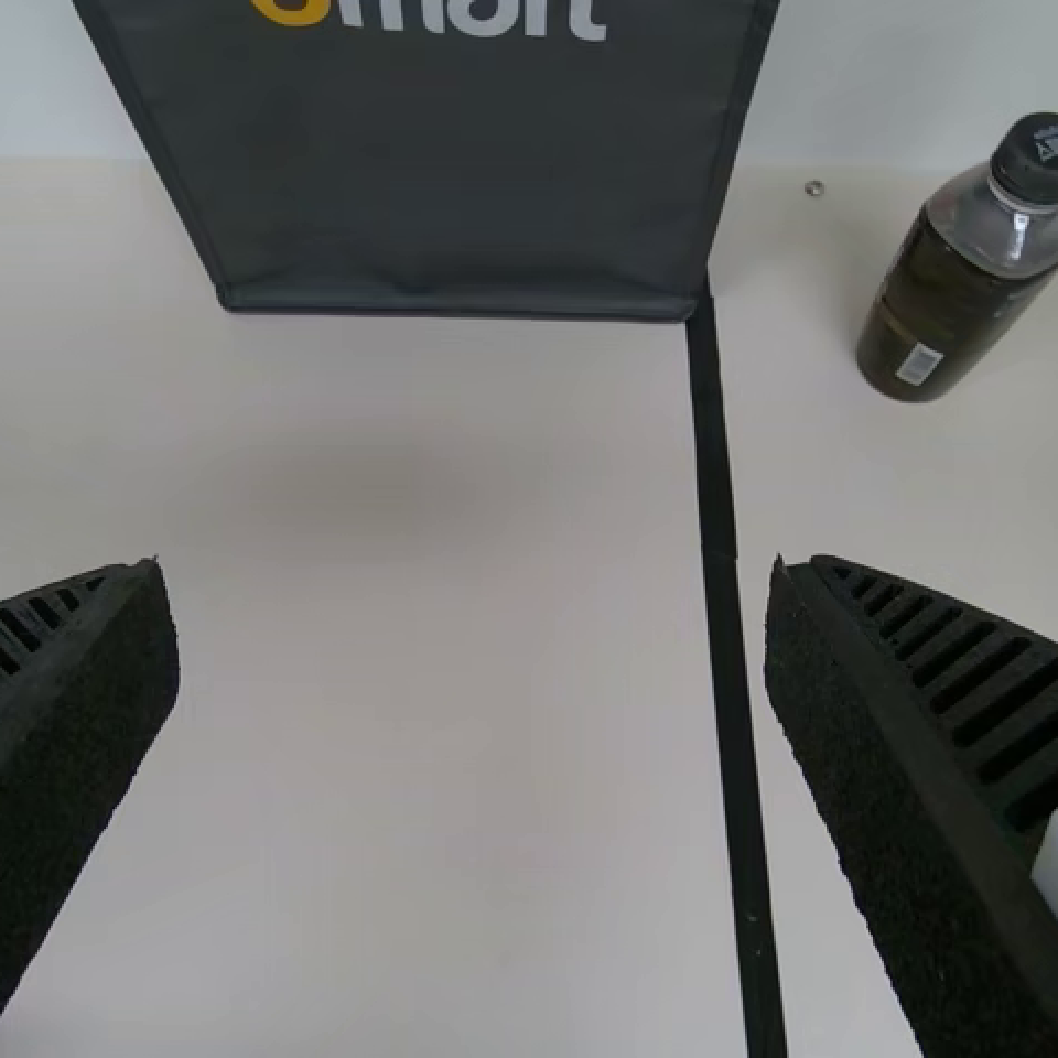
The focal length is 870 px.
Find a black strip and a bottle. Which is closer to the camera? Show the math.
Black strip: at (704, 373), depth: about 52.2 cm
Bottle: at (999, 230), depth: about 40.0 cm
Compare the depths: 40.0 < 52.2
Closer: bottle
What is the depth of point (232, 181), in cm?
45.3
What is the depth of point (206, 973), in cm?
38.2
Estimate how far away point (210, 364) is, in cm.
52.3
